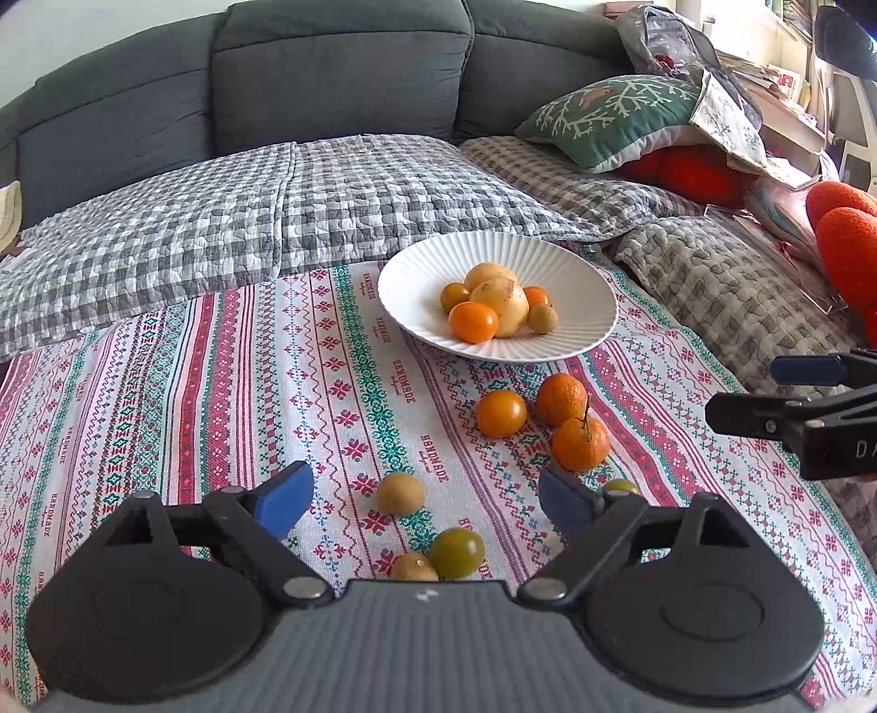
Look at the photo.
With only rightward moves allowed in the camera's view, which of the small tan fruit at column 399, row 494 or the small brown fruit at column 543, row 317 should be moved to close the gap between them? the small tan fruit
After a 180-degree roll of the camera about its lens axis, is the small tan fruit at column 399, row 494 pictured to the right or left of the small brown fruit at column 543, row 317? right
